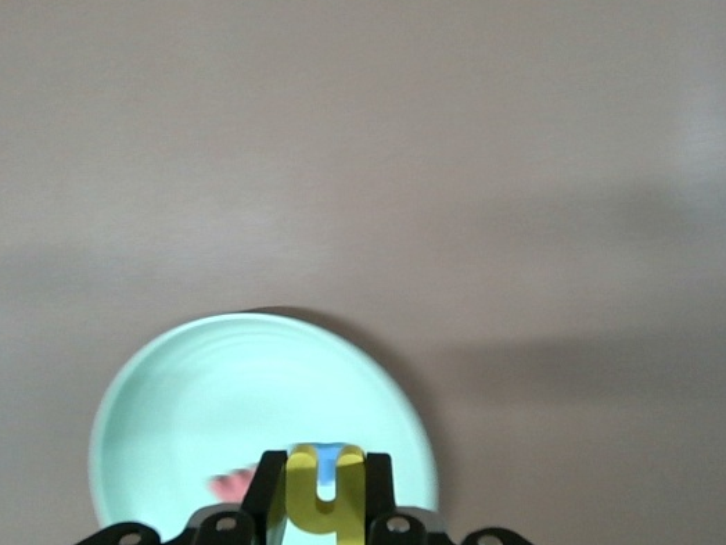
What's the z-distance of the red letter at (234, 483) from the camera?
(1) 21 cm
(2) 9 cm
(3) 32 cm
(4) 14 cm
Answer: 3
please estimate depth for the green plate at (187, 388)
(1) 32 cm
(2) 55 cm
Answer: 1
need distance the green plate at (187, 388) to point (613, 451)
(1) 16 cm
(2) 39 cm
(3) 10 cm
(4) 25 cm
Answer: 4
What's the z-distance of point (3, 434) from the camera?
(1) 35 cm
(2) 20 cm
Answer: 1
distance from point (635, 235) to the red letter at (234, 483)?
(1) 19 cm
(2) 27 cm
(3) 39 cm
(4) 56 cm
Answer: 2
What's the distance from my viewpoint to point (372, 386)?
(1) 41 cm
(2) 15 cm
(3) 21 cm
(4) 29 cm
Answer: 4
